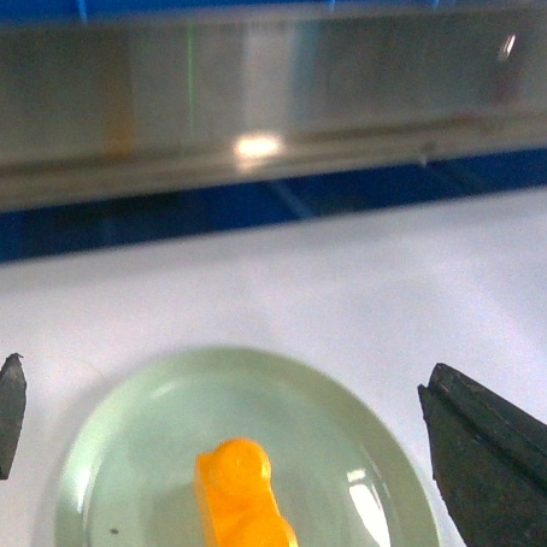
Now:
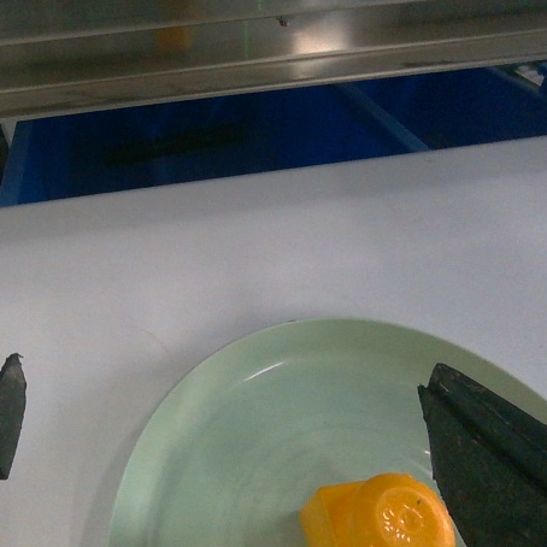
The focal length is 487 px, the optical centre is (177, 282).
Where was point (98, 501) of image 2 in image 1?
[48, 486]
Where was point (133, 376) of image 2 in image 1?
[75, 395]
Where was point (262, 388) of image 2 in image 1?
[170, 400]
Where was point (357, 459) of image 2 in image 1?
hidden
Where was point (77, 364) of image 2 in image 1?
[32, 388]
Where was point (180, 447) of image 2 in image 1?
[108, 443]
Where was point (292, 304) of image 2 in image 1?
[196, 339]
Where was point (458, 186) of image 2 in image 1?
[326, 247]
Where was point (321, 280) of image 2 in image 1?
[219, 320]
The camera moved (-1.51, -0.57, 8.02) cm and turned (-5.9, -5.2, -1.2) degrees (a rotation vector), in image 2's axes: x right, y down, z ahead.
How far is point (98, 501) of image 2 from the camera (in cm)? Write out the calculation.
Match in image 1: (48, 486)
Lens distortion: small
With the camera's turn undone = (48, 486) rotated by (5.9, 5.2, 1.2) degrees = (95, 424)
Parallax in y = 424 − 501 = -77 px
Pixels from centre = 424 − 282 = 142 px
Depth = (focal length × move down − pixels from centre × move ahead) / parallax = (487 × (-0.57) − 142 × 8.02) / (-77) = (-277.59 − 1138.84) / (-77) = -1416.43 / (-77) = 18.4 cm
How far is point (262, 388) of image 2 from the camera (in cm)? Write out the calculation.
Match in image 1: (170, 400)
Lens distortion: small
With the camera's turn undone = (170, 400) rotated by (5.9, 5.2, 1.2) degrees = (212, 349)
Parallax in x = 212 − 262 = -50 px
Pixels from centre = 212 − 177 = 35 px
Depth = (focal length × move right − pixels from centre × move ahead) / parallax = (487 × (-1.51) − 35 × 8.02) / (-50) = (-735.37 − 280.7) / (-50) = -1016.07 / (-50) = 20.3 cm
